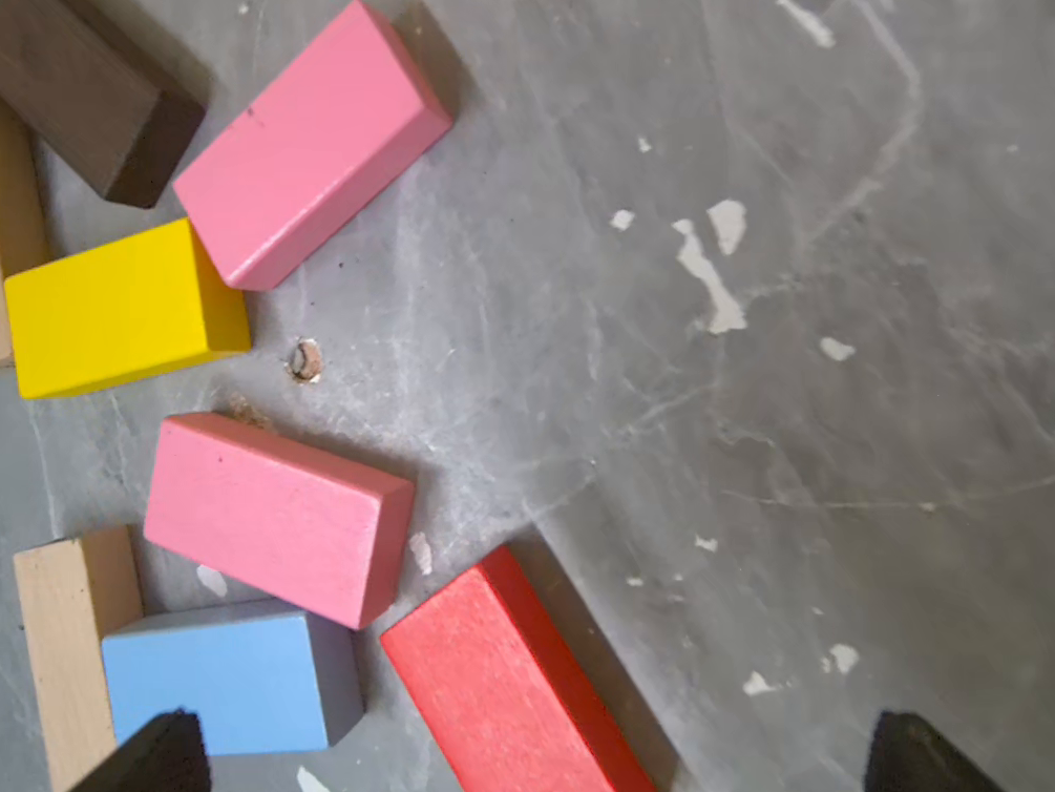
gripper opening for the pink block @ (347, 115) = 3.2 centimetres
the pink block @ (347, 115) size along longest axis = 6.3 centimetres
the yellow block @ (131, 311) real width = 3.2 centimetres
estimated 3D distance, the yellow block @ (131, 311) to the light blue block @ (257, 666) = 8.5 centimetres
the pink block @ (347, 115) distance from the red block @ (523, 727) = 12.5 centimetres
